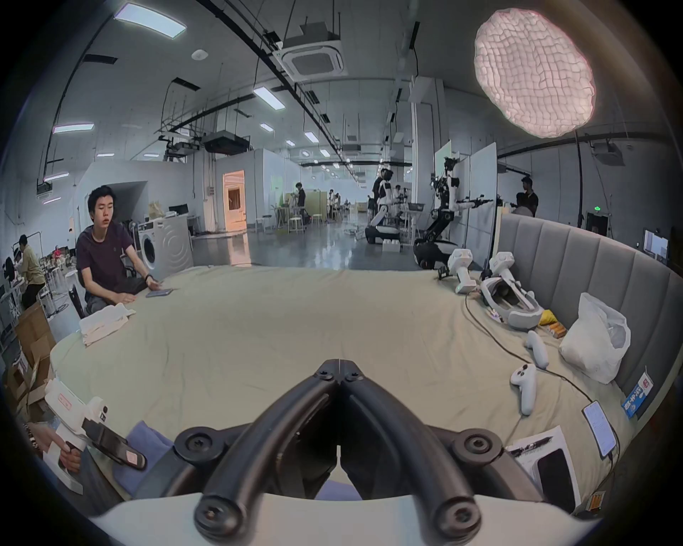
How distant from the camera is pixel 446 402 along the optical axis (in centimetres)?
30.6

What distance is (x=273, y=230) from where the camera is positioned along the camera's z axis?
5943mm

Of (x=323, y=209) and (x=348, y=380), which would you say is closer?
(x=348, y=380)

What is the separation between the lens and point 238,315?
1.986 ft

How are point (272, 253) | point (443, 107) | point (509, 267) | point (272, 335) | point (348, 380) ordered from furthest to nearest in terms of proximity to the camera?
point (443, 107), point (272, 253), point (509, 267), point (272, 335), point (348, 380)

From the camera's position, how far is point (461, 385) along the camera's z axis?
338mm

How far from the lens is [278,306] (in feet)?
2.216

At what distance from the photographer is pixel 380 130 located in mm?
6017

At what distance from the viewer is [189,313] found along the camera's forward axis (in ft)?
1.940

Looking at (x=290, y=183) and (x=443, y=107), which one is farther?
(x=290, y=183)

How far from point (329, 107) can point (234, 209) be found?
502.4 centimetres

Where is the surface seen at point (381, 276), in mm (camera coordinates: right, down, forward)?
(195, 14, 970)

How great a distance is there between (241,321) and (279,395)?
0.322 m

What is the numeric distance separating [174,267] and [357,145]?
681.1 centimetres

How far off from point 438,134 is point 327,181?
3949mm

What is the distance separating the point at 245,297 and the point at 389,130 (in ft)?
24.881

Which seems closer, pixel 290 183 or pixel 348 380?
pixel 348 380

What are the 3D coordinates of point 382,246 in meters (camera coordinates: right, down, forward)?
(0.729, -0.472, 3.517)

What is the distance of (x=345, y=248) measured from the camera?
3.814m

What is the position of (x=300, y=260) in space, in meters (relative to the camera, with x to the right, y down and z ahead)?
(-0.643, -0.199, 3.119)

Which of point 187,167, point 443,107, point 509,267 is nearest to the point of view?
point 509,267

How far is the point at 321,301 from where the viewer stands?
28.25 inches

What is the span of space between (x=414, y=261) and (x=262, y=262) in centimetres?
236.2
